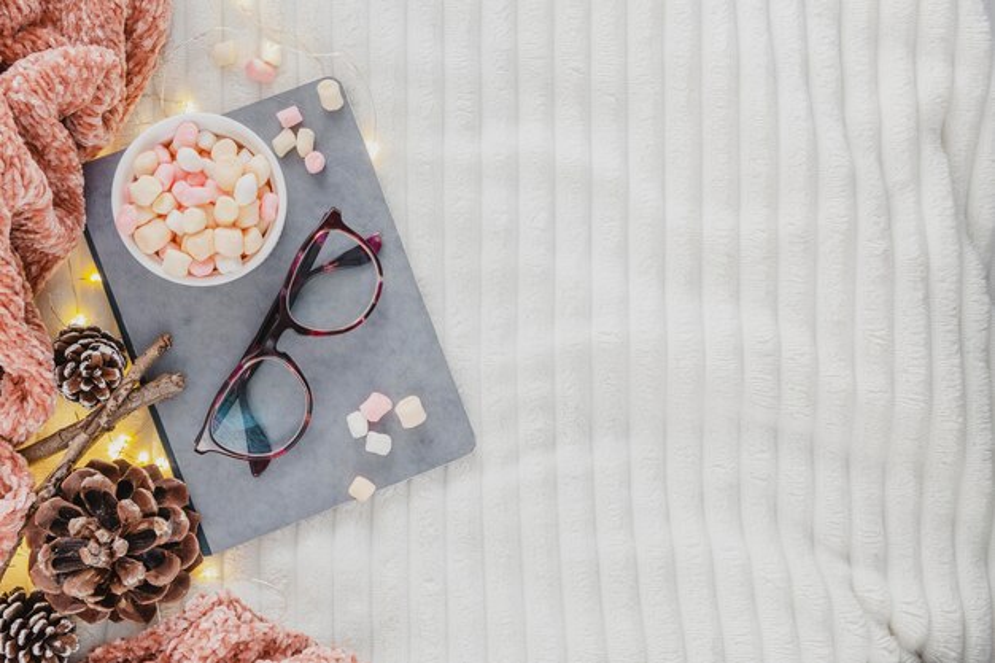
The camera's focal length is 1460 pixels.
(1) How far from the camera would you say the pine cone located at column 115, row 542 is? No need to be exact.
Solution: 68cm
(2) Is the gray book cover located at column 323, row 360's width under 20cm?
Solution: yep
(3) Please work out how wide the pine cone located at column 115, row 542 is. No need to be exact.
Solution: 8cm
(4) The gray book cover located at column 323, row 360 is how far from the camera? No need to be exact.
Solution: 74cm
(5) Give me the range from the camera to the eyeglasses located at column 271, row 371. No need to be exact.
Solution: 74cm
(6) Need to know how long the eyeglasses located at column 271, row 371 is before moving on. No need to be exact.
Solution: 13cm
